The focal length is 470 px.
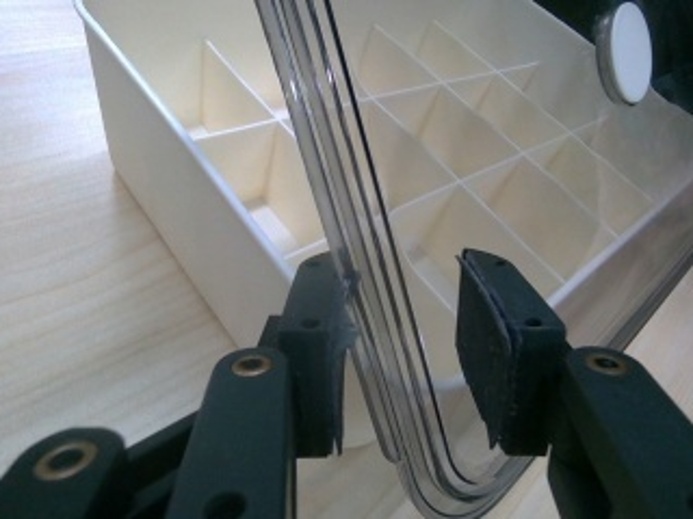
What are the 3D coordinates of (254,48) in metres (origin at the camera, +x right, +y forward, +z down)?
(-0.048, 0.245, -0.110)

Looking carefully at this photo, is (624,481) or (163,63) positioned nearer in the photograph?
(624,481)

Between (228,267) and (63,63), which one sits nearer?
(228,267)

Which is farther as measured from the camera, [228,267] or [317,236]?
[317,236]

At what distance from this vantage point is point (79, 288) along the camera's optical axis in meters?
0.182

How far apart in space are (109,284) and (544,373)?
16.9cm

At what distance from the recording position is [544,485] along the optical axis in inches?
7.52

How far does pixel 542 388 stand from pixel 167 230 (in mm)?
161

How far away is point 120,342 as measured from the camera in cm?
17.4

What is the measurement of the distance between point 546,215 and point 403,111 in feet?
0.311

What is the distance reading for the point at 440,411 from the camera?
0.103 m

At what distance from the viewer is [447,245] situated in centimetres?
22.7

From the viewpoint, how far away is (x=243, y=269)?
133 mm

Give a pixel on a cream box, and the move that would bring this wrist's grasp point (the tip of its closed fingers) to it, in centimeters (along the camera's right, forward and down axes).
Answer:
[167, 217], offset (-8.2, 7.2, -2.3)

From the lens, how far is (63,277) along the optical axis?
0.183 metres

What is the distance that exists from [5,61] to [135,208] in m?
0.118

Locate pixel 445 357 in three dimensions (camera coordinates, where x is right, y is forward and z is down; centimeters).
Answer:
(3.5, 16.7, 3.5)

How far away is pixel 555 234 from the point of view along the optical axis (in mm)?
243
